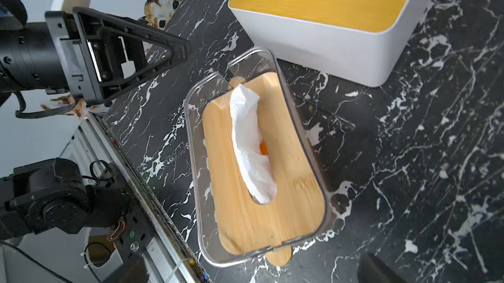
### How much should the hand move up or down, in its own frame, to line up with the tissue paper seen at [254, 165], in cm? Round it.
down 2

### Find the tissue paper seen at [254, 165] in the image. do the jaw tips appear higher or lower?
lower

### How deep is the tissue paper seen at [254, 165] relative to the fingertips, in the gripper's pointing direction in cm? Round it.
10

